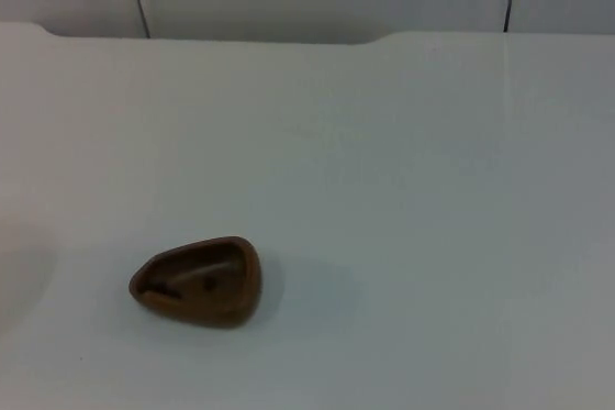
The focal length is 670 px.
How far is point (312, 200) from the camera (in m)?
0.562
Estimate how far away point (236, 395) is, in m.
0.443
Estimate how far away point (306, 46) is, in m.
0.715
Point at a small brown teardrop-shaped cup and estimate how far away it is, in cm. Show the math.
Location: (199, 283)
Endpoints: (130, 282), (261, 282)
Apparent span = 261 − 130 = 131 px
Actual span ≈ 9.7 cm
Depth = focal length × actual span / apparent span = 670 × 9.7 / 131 = 49.6 cm
